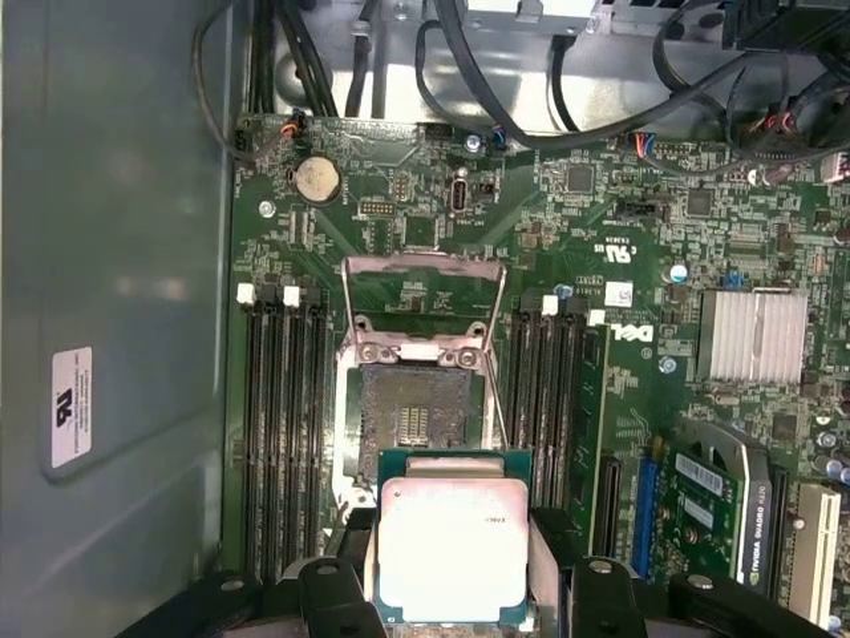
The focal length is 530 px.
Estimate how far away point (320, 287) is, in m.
0.232
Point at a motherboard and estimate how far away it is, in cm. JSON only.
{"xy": [444, 289], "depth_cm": 25.1}
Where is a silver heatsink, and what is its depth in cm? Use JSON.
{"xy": [751, 331], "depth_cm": 24.2}
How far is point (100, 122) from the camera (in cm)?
14.4
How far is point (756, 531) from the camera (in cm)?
18.8
